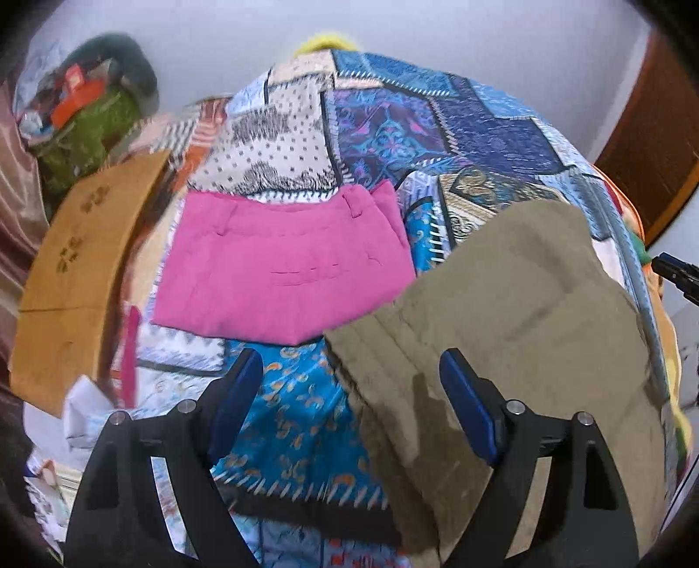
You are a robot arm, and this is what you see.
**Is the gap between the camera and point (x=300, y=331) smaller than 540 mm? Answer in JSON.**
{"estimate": true}

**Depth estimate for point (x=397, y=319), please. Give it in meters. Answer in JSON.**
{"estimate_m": 0.173}

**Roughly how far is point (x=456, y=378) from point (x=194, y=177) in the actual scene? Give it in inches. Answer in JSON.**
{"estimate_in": 15.4}

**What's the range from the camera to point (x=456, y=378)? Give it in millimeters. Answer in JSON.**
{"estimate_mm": 91}

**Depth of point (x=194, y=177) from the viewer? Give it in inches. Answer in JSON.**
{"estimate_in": 12.4}

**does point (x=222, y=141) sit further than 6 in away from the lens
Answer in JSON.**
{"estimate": true}

